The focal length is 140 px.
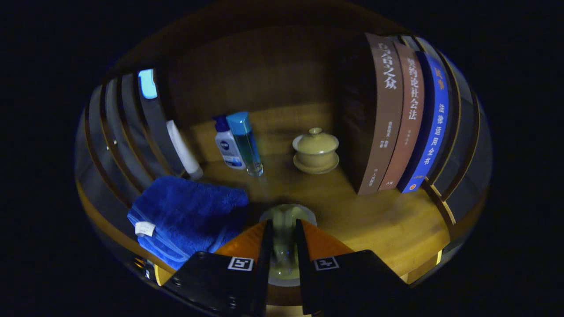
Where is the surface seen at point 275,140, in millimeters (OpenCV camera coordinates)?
(-21, -60, 315)

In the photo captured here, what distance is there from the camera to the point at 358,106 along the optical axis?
0.167 m

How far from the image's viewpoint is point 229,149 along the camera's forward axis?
268mm

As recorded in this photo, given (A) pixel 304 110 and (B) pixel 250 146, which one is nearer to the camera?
(B) pixel 250 146

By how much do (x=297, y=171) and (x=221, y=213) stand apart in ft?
0.542

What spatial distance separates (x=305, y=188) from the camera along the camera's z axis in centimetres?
23.5

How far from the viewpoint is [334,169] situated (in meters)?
0.263

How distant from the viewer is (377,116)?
12.3 cm

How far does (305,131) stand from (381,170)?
18.4 centimetres

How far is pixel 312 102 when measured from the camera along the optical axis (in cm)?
25.8

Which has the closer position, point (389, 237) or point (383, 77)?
point (383, 77)

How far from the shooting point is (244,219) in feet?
0.616

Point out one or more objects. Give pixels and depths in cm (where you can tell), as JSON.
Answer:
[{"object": "dim wooden back panel", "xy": [255, 70], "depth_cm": 21.4}, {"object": "white bottle", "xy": [229, 152], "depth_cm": 27.4}, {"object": "pale yellowish lidded cup", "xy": [315, 147], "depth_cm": 22.8}, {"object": "taller clear bottle", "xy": [246, 145]}, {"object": "folded blue towel", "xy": [185, 215], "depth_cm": 13.5}, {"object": "small clear glass", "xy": [285, 220]}]

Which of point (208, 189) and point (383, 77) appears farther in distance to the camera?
point (208, 189)

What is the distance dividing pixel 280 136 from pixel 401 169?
0.246 m

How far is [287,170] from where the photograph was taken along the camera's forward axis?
0.281 meters

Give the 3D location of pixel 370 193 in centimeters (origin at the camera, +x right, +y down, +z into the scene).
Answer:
(13.8, 5.5, 19.9)

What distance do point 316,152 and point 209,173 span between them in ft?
0.817
